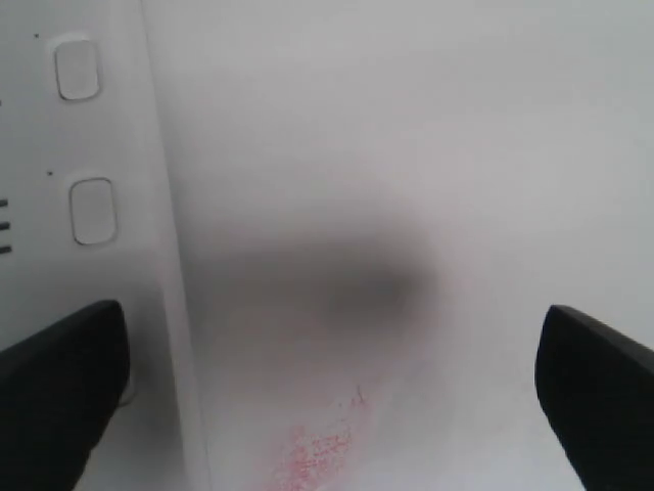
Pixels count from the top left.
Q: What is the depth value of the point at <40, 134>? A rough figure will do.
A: 14 cm.
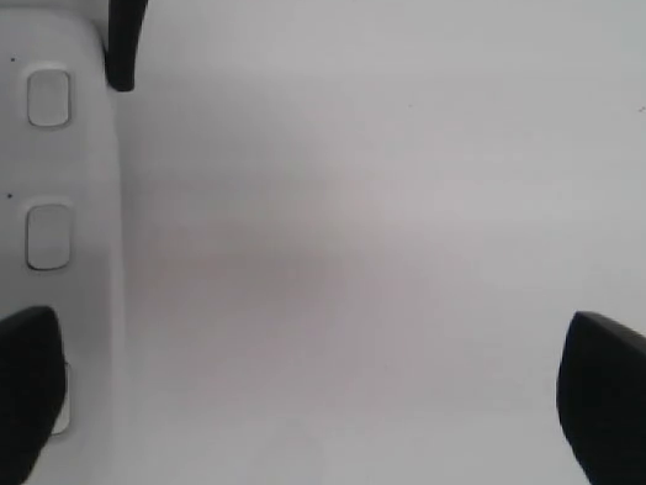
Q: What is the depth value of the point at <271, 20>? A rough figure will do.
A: 22 cm.
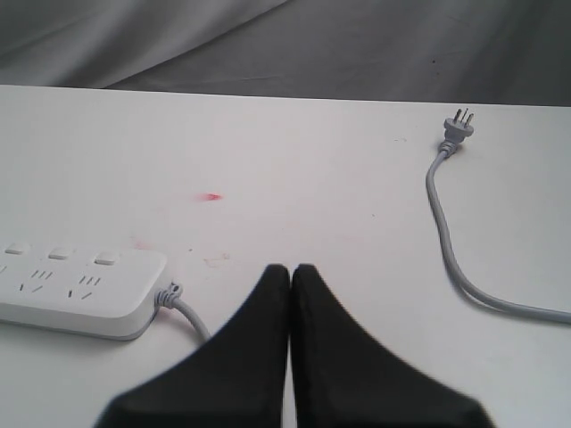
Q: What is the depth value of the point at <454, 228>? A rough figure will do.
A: 41 cm.
